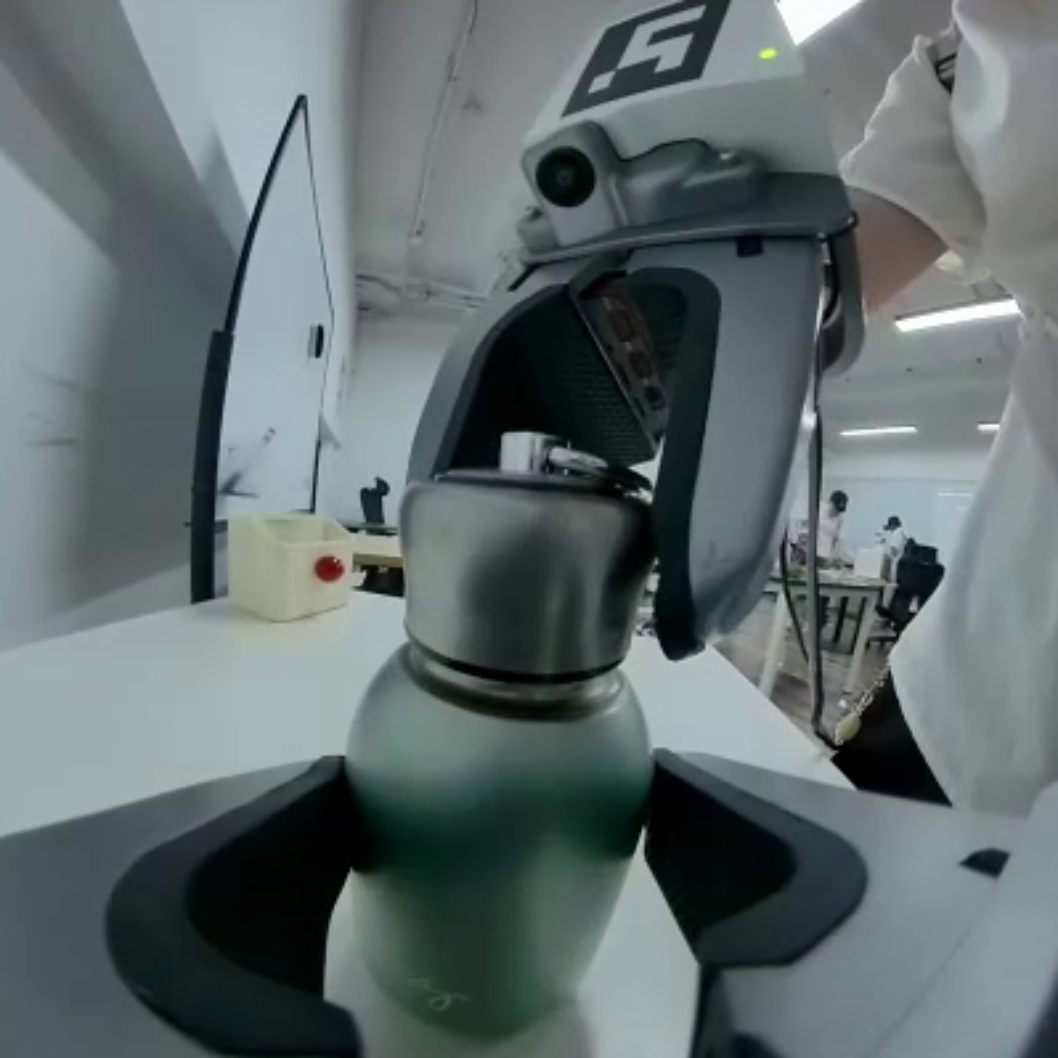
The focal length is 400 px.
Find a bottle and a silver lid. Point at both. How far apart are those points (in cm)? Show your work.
Bottle: pixel (497, 749), depth: about 7.8 cm
Silver lid: pixel (526, 571), depth: about 7.6 cm
Difference in the image plane: about 3.7 cm
Depth difference = 7.8 - 7.6 = 0.2 cm
Total distance = sqrt(difference in the image plane^2 + depth difference^2) = sqrt(3.7^2 + 0.2^2) = 3.7 cm
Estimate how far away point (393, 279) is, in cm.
363.7
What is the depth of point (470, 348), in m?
0.119
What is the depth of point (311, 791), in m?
0.081
